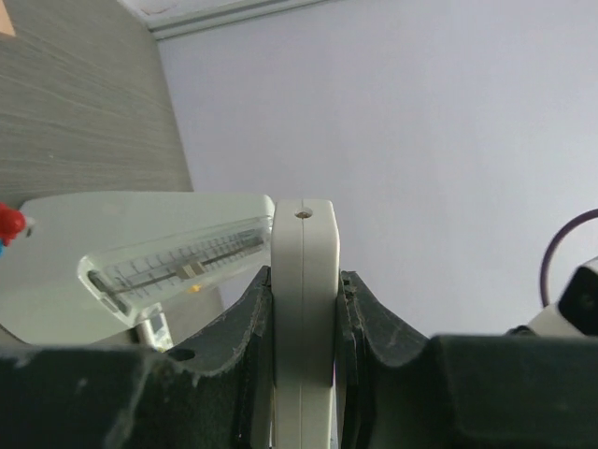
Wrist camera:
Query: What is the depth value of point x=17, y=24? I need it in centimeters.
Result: Roughly 38.3 centimeters
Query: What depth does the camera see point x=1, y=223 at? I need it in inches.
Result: Roughly 8.4 inches
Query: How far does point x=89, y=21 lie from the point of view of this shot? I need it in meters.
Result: Roughly 0.529 meters
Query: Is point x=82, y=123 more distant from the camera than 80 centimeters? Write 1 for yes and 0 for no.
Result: 0
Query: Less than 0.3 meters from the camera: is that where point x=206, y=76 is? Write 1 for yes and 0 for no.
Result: 0
